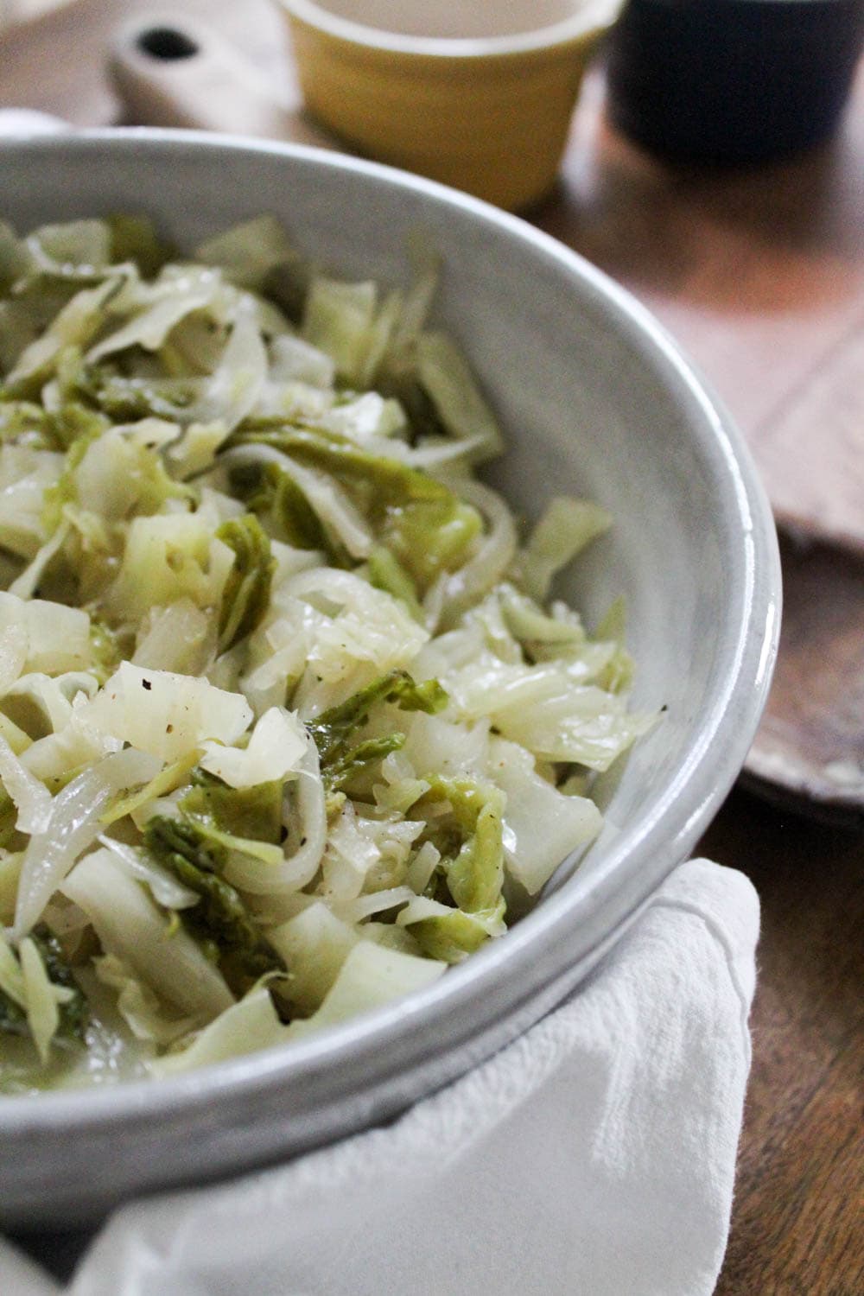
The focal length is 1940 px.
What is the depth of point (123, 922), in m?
0.505
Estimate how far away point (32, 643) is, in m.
0.569
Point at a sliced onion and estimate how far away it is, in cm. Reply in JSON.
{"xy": [308, 837], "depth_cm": 52.6}
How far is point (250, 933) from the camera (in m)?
0.511
